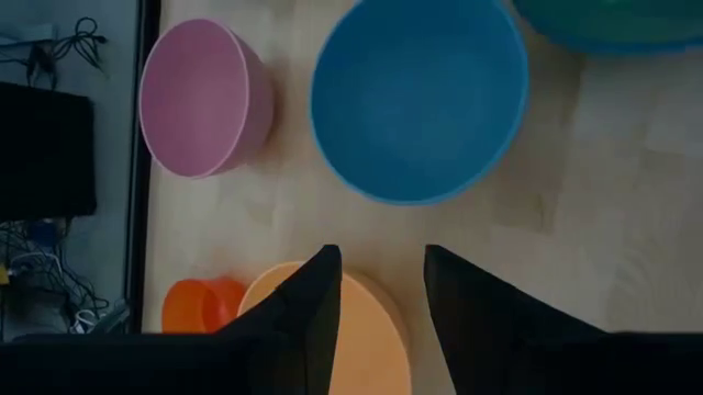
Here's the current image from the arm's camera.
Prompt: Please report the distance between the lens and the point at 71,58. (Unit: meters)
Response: 1.904 meters

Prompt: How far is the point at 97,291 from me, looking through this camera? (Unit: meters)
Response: 1.941 meters

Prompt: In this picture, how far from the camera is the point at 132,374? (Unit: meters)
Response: 0.036 meters

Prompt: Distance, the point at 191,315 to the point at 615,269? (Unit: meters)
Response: 0.431 meters

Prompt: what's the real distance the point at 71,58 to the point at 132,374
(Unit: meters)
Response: 2.525 meters

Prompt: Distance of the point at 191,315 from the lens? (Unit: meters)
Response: 0.428 meters

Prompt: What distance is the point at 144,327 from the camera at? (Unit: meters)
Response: 0.500 meters

